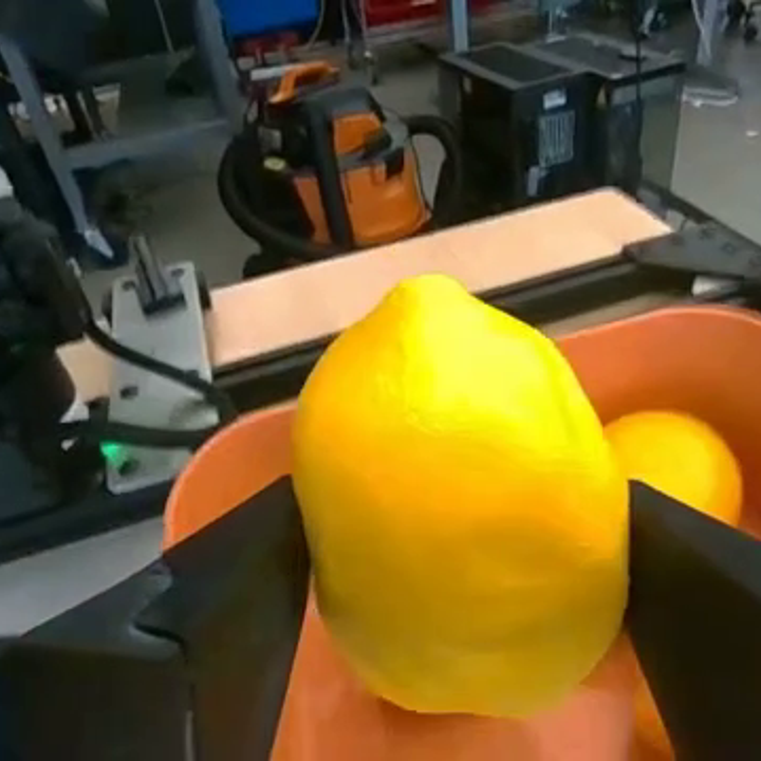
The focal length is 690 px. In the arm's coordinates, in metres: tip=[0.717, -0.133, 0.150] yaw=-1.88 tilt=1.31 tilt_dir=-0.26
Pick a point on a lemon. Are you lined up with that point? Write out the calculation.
Lemon: pixel (459, 493)
Spot straight below the gripper: (467, 501)
Error right in the image ≈ 0.000 m
Error up in the image ≈ -0.016 m
Image right, in the arm's axes = (cos(yaw), sin(yaw)) = (cos(-1.88), sin(-1.88)) = (-0.304, -0.953)
Image up, in the arm's axes = (-sin(yaw), cos(yaw)) = (0.953, -0.304)
Move = error right × image right + error up × image up = 0.000 × (-0.304, -0.953) + (-0.016) × (0.953, -0.304) = (-0.015, 0.005) m
New position = tip + move = (0.717, -0.133) + (-0.015, 0.005) = (0.702, -0.128) m
Distance to move = √((-0.015)² + 0.005²) = 0.016 m
Lined up (within 0.02 m)? 0.016 < 0.02, so yes
